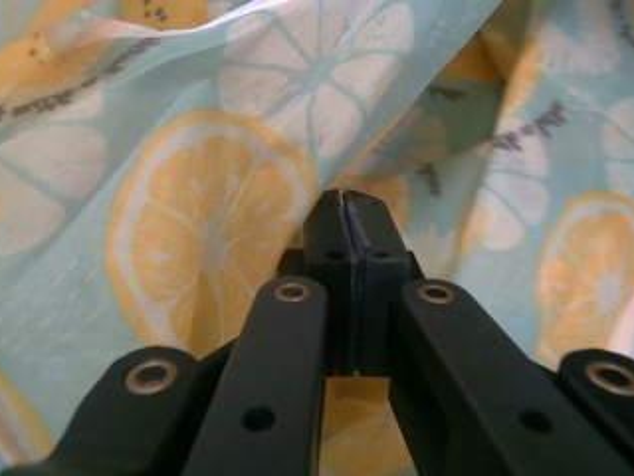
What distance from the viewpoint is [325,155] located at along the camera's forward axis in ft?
0.40

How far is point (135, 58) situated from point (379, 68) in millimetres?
78

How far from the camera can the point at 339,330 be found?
0.283ft

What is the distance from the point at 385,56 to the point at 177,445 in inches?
4.41

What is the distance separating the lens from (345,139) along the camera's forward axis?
0.12 meters

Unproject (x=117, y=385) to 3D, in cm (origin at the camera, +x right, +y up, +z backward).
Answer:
(-2.7, -2.0, -5.7)

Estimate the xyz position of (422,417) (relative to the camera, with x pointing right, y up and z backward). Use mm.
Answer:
(18, -30, -71)

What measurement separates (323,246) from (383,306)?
17mm

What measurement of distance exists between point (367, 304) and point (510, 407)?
0.04 metres

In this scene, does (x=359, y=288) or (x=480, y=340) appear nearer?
(x=480, y=340)

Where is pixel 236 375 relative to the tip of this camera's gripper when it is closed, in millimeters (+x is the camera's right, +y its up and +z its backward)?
(-14, -23, 50)

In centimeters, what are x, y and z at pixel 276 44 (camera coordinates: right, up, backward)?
(-1.3, 6.3, -13.9)

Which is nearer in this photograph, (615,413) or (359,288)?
(615,413)

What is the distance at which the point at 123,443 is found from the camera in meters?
0.05

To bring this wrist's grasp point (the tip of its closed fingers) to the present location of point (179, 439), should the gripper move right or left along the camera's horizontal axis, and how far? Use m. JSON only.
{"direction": "left", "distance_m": 0.021}

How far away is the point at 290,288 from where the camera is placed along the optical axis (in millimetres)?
78

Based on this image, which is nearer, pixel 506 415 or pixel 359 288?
pixel 506 415

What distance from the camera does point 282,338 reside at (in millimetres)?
65

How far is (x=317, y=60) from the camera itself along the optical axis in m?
0.14

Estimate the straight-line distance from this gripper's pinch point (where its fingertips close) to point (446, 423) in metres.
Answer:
0.06

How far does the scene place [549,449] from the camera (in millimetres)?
47

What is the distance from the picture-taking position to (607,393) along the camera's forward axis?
56 mm

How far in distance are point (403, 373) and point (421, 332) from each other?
0.054 feet
